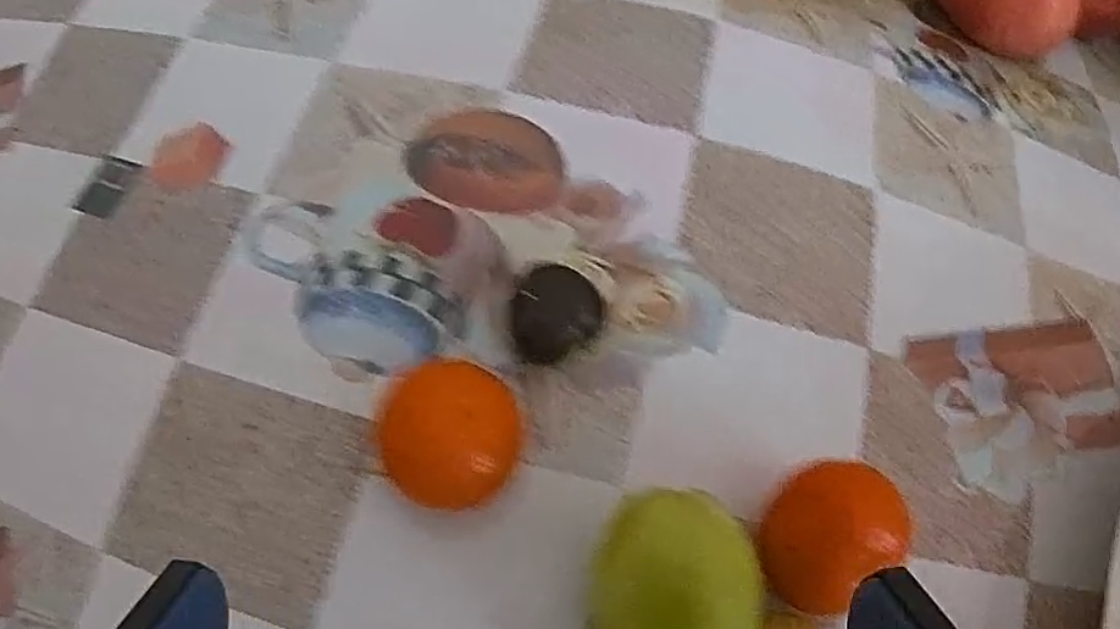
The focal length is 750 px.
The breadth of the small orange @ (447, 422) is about 3.5 centimeters.
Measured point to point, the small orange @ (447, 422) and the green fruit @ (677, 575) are 6.2 centimeters apart.
